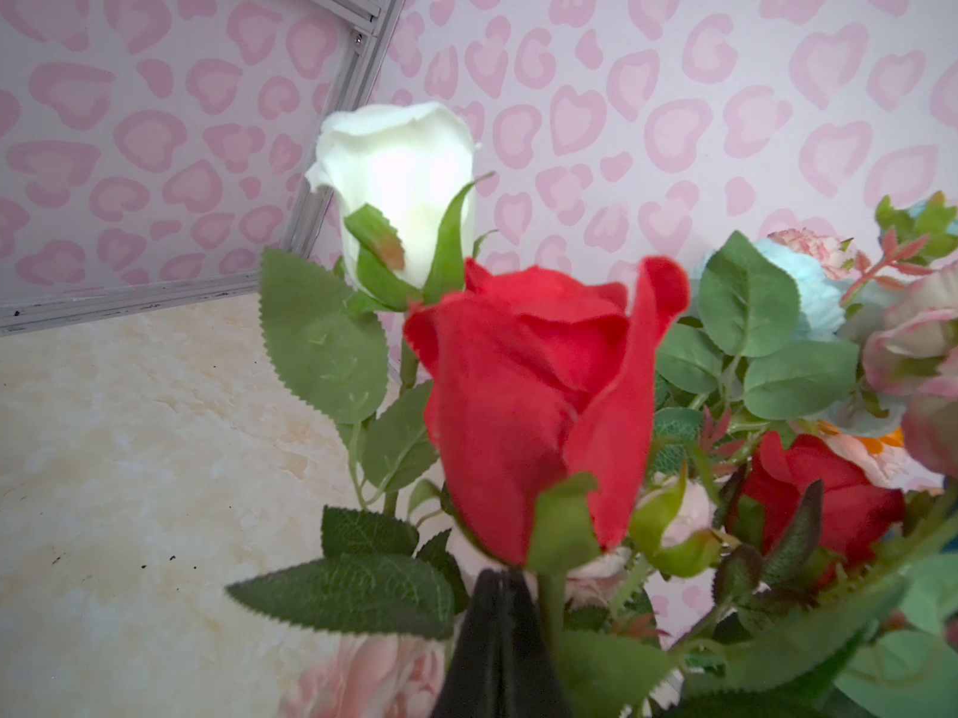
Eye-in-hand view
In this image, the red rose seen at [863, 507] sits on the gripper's right.
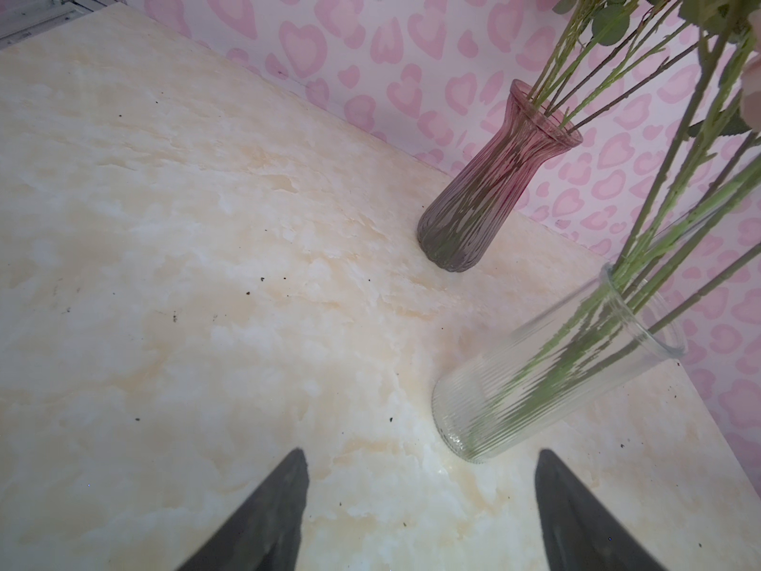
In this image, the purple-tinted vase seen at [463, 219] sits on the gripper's right.
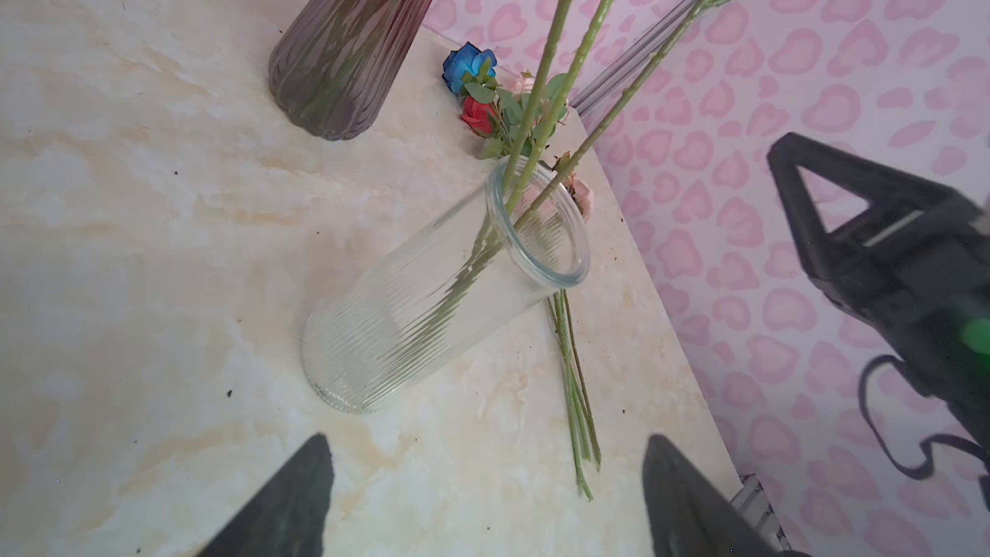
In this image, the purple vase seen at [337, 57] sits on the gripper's left.
